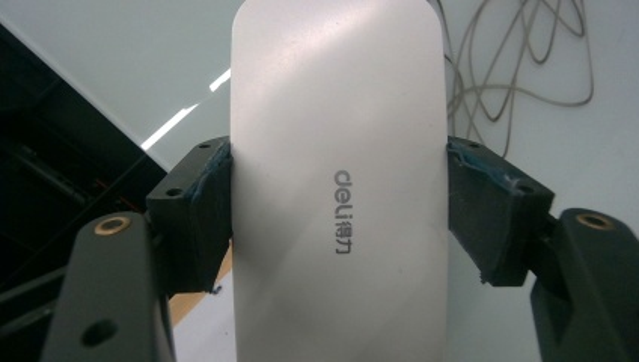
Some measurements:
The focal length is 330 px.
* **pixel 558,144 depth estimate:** 14.6 cm
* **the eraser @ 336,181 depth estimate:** 9.6 cm
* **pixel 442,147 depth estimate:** 9.9 cm
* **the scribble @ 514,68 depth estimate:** 14.2 cm
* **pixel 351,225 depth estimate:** 9.6 cm
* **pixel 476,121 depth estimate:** 13.8 cm
